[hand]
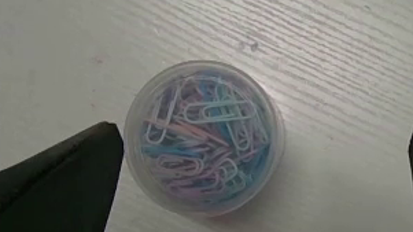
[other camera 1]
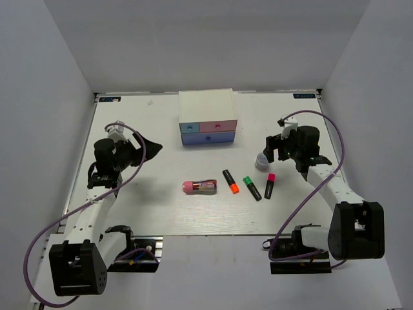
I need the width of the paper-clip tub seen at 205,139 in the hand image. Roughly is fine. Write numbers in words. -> Sixty-two millimetres.
